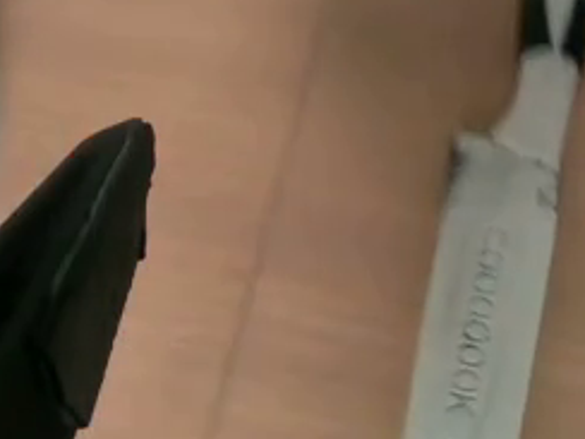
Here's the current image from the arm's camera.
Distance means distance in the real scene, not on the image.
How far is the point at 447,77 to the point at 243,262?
11.3 cm
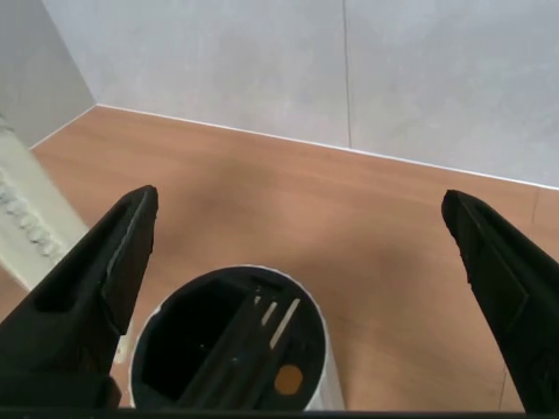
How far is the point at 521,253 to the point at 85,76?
118.0 cm
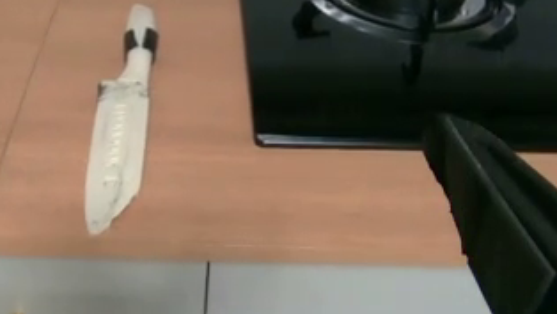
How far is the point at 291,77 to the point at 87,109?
17.4 cm
